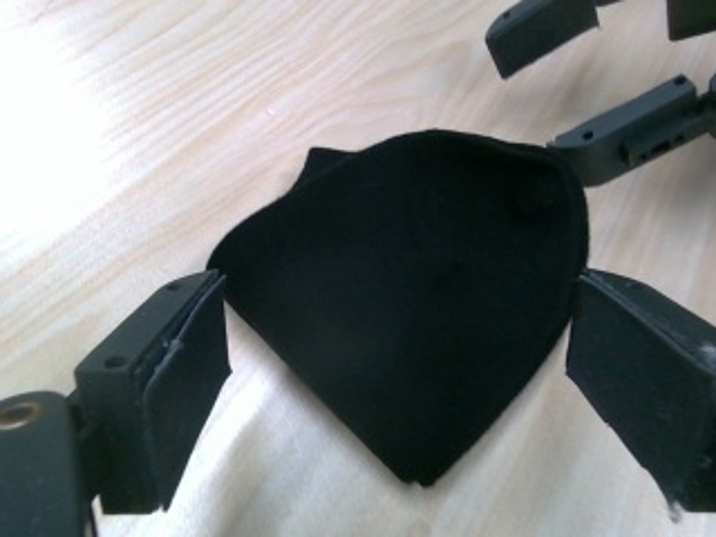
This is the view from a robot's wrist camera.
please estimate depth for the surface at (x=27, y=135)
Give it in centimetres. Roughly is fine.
18 centimetres
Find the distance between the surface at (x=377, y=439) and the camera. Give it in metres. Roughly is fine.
0.13 metres
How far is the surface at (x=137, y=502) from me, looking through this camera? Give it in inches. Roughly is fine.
3 inches
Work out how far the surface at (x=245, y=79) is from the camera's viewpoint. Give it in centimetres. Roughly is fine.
21 centimetres
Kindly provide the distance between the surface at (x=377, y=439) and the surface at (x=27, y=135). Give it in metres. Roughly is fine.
0.17 metres
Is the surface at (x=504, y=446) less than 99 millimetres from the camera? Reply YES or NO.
NO
